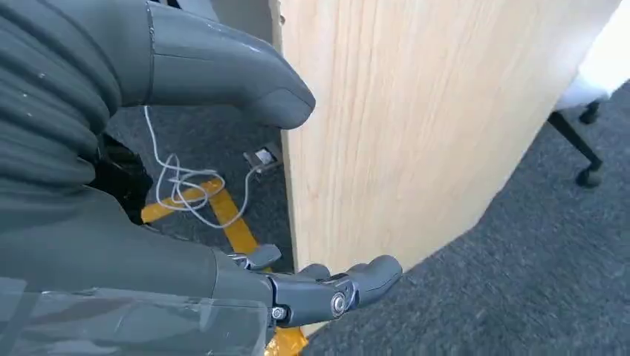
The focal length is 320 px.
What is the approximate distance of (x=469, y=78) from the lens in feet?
1.317

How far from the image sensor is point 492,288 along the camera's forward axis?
0.805m

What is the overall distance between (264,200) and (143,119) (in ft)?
2.012

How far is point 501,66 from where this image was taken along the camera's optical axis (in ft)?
1.397

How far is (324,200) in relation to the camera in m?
0.399

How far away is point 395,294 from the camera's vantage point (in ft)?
2.572

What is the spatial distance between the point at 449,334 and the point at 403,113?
594 millimetres

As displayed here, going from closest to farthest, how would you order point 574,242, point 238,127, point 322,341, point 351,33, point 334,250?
point 351,33
point 334,250
point 322,341
point 574,242
point 238,127

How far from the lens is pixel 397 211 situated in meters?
0.545

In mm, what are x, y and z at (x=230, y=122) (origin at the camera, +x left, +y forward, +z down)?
(331, 1255, -228)

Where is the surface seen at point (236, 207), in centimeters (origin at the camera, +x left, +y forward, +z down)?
(24.6, 100.2, 8.4)

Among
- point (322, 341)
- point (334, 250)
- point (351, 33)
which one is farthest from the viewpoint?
point (322, 341)

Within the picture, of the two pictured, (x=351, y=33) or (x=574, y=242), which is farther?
(x=574, y=242)

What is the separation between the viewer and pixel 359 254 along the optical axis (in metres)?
0.574

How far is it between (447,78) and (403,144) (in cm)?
9.4

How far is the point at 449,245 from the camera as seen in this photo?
88.0cm

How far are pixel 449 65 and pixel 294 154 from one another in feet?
0.678

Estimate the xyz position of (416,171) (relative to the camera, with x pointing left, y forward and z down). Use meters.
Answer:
(-0.153, 0.487, -0.013)

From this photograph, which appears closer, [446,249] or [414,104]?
[414,104]

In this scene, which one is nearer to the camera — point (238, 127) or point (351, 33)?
point (351, 33)

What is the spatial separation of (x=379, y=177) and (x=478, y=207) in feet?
1.642

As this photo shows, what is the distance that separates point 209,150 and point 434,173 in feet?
2.780

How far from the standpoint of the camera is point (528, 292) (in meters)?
0.802
